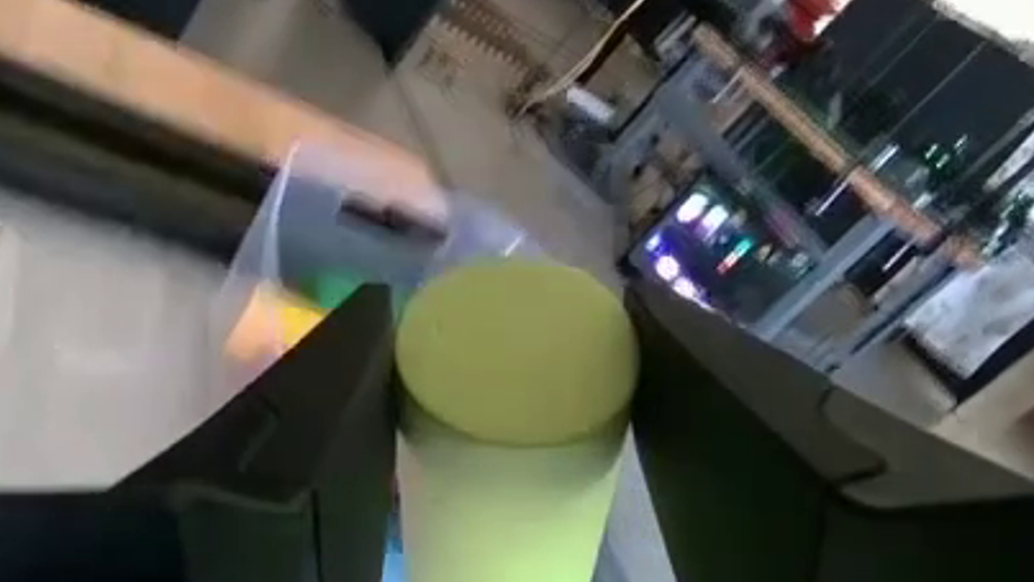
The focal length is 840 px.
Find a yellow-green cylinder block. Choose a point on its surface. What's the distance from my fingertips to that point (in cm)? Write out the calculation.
Where the fingertips would meet: pixel (501, 335), depth ≈ 10.9 cm
Yellow-green cylinder block: pixel (517, 357), depth ≈ 9.4 cm
Ahead = object depth − fingertip depth = 9.4 − 10.9 = -1.5 cm
Right of the fingertips ≈ 0.0 cm
Down from the fingertips ≈ 0.0 cm
Distance = √(ahead² + right² + down²) = √((-1.5)² + 0.0² + 0.0²) = 1.5 cm
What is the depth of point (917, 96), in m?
3.388
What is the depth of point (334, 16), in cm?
350.8
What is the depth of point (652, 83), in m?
3.814
